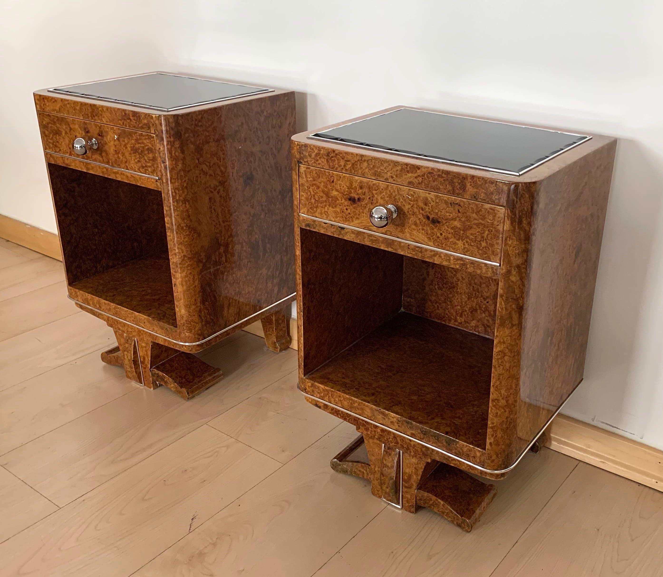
What's the depth to the curved wooden foot at (x=417, y=481)?
a: 0.44 meters b: 1.79 meters c: 0.22 meters d: 0.89 meters
-> b
